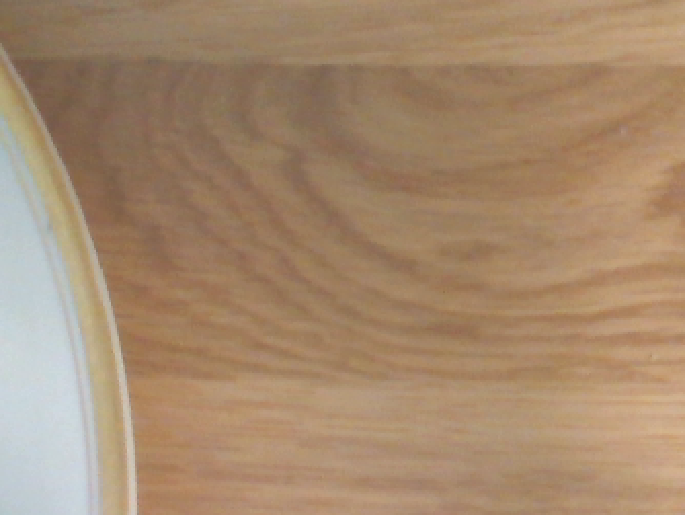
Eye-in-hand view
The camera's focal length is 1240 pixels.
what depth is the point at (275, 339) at 0.188 m
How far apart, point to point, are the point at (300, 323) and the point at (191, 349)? 0.017 m
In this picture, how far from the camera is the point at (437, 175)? 0.190 m
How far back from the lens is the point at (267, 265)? 0.189 m
